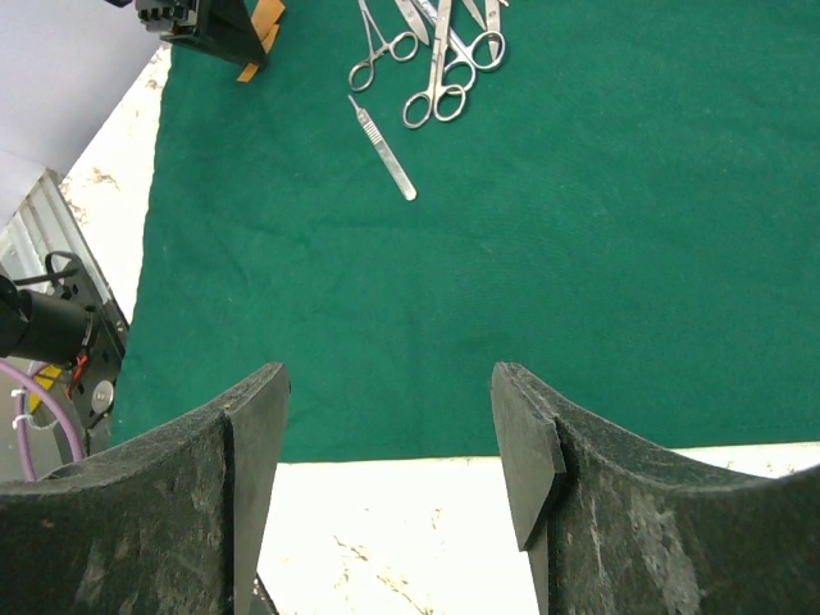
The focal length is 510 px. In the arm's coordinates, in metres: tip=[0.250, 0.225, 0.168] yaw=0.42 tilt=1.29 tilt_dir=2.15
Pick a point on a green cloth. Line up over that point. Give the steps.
Green cloth: pixel (610, 227)
Spot straight below the gripper: (525, 430)
Offset right in the image ≈ 0.061 m
Offset up in the image ≈ 0.107 m
Image right, in the arm's axes = (cos(yaw), sin(yaw)) = (cos(0.42), sin(0.42)) = (0.913, 0.408)
Image up, in the arm's axes = (-sin(yaw), cos(yaw)) = (-0.408, 0.913)
Move = offset right * image right + offset up * image up = 0.061 * (0.913, 0.408) + 0.107 * (-0.408, 0.913) = (0.012, 0.123) m
Goal = tip + move = (0.250, 0.225) + (0.012, 0.123) = (0.262, 0.348) m
Length of the move = sqrt(0.012^2 + 0.123^2) = 0.124 m
Lined up to begin with (within 0.02 m)? 0.124 >= 0.02, so no
